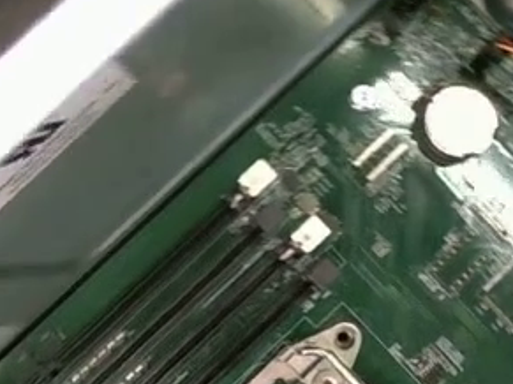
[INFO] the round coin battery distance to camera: 0.199 meters.
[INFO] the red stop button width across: Not visible.
